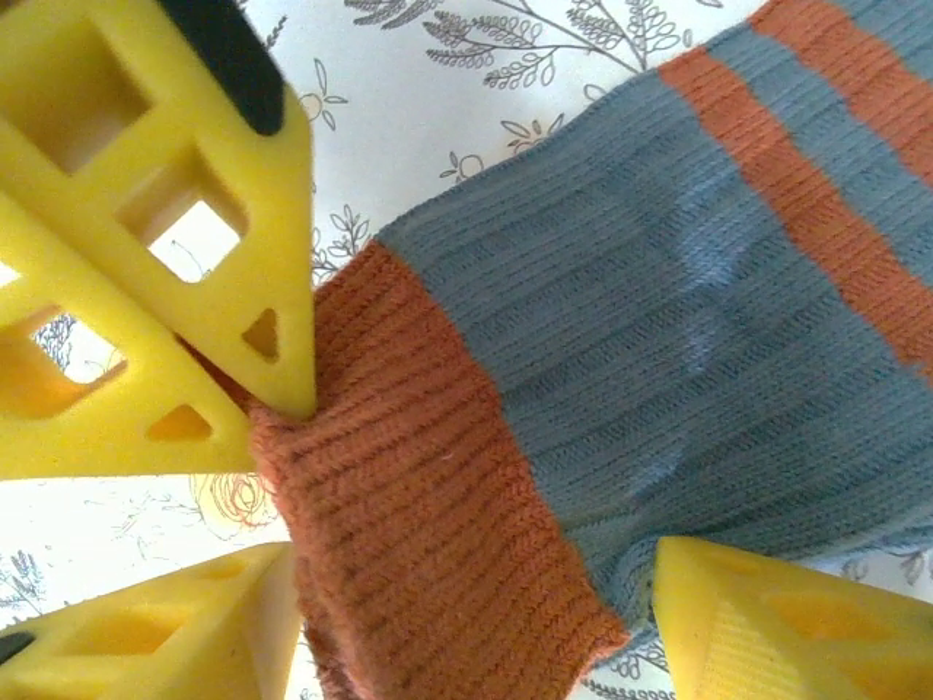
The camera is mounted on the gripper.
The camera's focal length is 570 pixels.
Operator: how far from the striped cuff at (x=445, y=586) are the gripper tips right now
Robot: 0.8 in.
